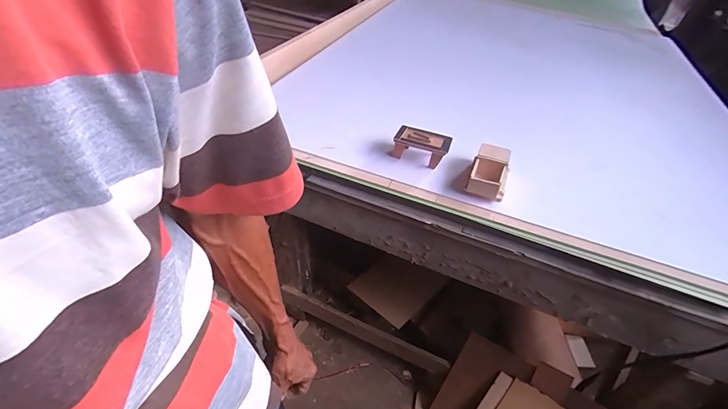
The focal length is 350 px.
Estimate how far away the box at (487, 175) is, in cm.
69.5
